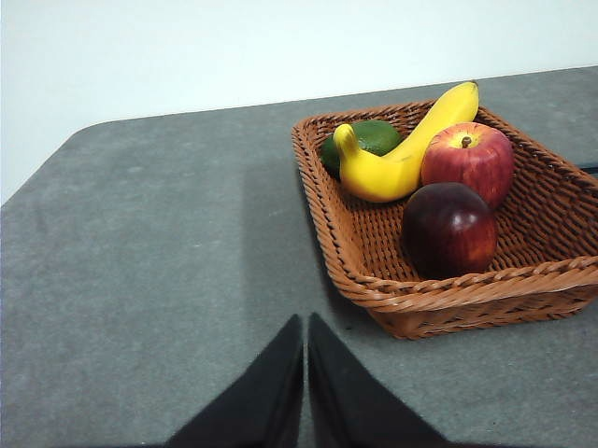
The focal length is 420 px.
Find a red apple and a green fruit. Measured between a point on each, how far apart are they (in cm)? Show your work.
Red apple: pixel (470, 153), depth ≈ 31.8 cm
Green fruit: pixel (378, 137), depth ≈ 40.5 cm
Offset across the image ≈ 6.1 cm
Depth offset = 40.5 - 31.8 = 8.7 cm
Straight-line distance = √(offset across the image² + depth offset²) = √(6.1² + 8.7²) = 10.6 cm
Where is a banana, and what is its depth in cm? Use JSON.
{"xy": [387, 177], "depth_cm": 35.0}
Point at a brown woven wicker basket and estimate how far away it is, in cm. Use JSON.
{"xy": [540, 277], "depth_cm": 21.4}
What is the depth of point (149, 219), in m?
0.412
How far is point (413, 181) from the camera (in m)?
0.368
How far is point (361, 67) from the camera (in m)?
0.688
